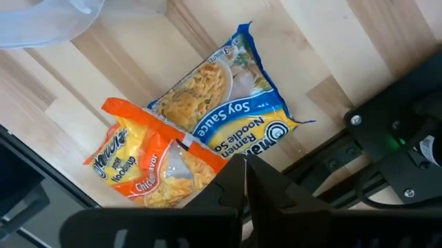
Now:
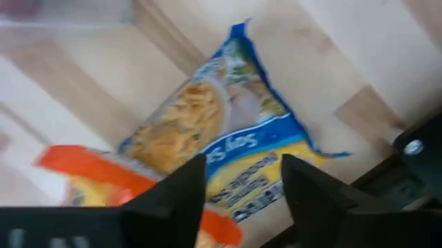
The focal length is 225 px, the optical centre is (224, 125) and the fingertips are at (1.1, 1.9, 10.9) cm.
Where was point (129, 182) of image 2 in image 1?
[159, 128]
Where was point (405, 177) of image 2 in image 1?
[350, 141]
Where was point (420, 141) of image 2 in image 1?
[359, 116]
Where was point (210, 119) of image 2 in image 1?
[218, 89]
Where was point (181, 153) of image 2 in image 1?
[195, 113]
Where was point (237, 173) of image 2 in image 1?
[234, 130]
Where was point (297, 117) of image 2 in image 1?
[279, 92]
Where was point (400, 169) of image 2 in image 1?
[347, 136]
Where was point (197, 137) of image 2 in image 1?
[208, 102]
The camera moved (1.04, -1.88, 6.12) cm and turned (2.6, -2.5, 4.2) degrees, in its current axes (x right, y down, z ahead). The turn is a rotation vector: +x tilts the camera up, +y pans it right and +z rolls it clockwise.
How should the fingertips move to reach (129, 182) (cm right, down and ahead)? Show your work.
Same point in image 1: (159, 128)
Lens distortion: small
Without the rotation = (159, 128) rotated by (-2.6, 2.5, -4.2) degrees = (170, 142)
Parallax in x = 170 - 129 = 41 px
Pixels from centre = 170 - 224 = -54 px
Depth = (focal length * move right - pixels from centre * move ahead) / parallax = (225 * 1.04 - (-54) * 6.12) / 41 = (234 - (-330.48)) / 41 = 564.48 / 41 = 13.8 cm
Right of the camera = (x - centre x) * depth / focal length = (129 - 224) * 13.8 / 225 = -5.8 cm
Down from the camera = (y - centre y) * depth / focal length = (182 - 125) * 13.8 / 225 = 3.5 cm
From the fingertips = (right, down, depth) - fingertips = (-5.8, 3.5, 13.8) - (1.1, 1.9, 10.9) = (-6.9, 1.6, 2.9) cm
Is that point where the fingertips would close? no
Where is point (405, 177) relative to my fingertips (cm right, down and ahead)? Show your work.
Same point in image 1: (350, 141)
Lens distortion: small
Without the rotation = (350, 141) rotated by (-2.6, 2.5, -4.2) degrees = (365, 142)
Parallax in x = 365 - 405 = -40 px
Pixels from centre = 365 - 224 = 141 px
Depth = (focal length * move right - pixels from centre * move ahead) / parallax = (225 * 1.04 - 141 * 6.12) / (-40) = (234 - 862.92) / (-40) = -628.92 / (-40) = 15.7 cm
Right of the camera ≈ 12.8 cm
Down from the camera ≈ 3.7 cm
From the fingertips = (right, down, depth) - fingertips = (12.8, 3.7, 15.7) - (1.1, 1.9, 10.9) = (11.7, 1.8, 4.8) cm
Is that point where the fingertips would close? no
